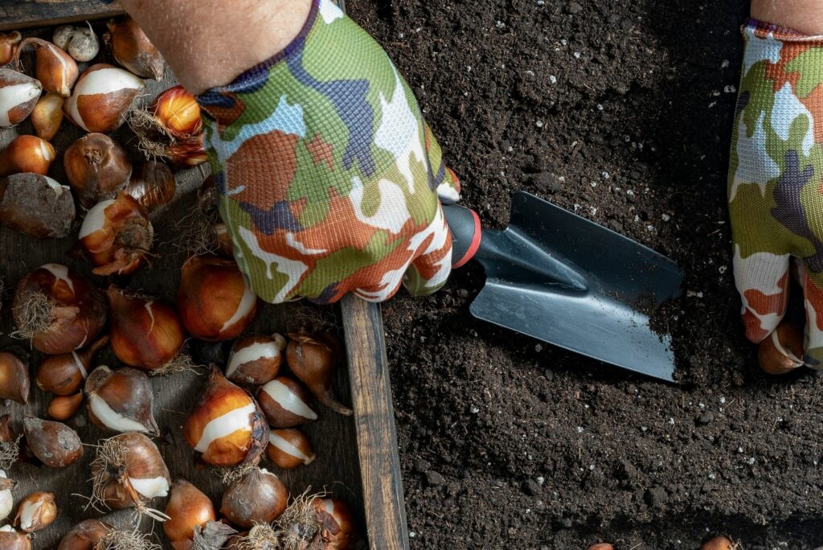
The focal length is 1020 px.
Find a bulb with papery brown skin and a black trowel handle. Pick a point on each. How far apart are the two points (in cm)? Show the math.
Bulb with papery brown skin: at (227, 424), depth ≈ 55.7 cm
Black trowel handle: at (463, 233), depth ≈ 56.9 cm
Difference across the image ≈ 16.6 cm
Depth difference = 56.9 - 55.7 = 1.2 cm
Straight-line distance = sqrt(difference across the image^2 + depth difference^2) = sqrt(16.6^2 + 1.2^2) = 16.6 cm
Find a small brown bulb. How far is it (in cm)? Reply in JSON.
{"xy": [317, 365], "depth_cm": 56.7}
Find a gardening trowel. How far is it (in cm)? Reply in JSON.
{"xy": [571, 283], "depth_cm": 61.6}
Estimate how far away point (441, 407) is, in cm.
62.2
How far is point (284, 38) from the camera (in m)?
0.468
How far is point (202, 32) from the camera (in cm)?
46.2
